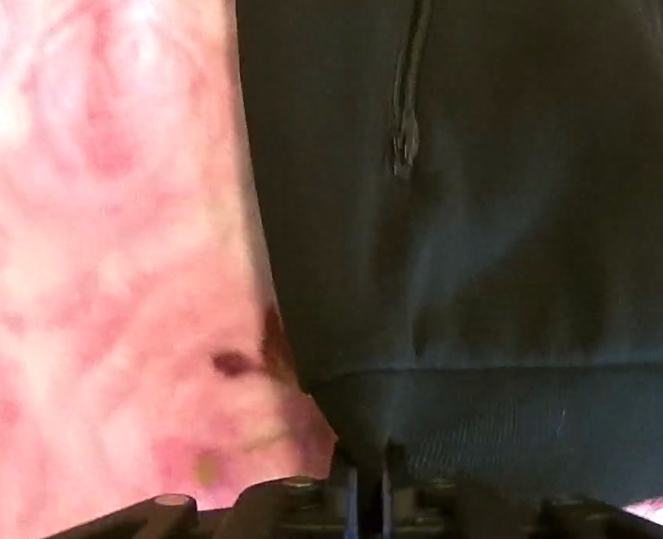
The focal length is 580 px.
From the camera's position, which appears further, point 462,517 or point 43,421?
point 43,421

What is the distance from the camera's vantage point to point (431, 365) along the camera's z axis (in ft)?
0.591

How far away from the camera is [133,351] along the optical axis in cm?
18.7

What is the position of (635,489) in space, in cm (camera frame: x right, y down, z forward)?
(12.1, 8.6, 19.7)

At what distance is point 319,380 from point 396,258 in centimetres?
4.7

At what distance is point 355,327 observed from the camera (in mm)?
178

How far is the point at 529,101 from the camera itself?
0.236m

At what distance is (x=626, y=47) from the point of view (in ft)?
0.866

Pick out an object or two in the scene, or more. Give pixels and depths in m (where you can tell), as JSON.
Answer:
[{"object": "black zip jacket", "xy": [577, 148]}, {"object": "pink rose-patterned bedspread", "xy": [56, 194], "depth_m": 0.198}, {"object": "zipped side pocket", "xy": [411, 78], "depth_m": 0.222}]

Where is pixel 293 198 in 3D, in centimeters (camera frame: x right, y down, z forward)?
(-1.3, -2.4, 19.5)

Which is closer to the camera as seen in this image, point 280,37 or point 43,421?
point 43,421

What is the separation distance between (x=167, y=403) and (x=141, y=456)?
0.066ft

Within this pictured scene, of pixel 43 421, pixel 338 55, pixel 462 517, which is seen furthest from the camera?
pixel 338 55

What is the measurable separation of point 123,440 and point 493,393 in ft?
0.405

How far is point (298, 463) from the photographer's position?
187 millimetres

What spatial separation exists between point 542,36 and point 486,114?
0.233ft

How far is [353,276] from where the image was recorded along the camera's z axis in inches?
7.25

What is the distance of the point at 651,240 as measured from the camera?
8.75 inches
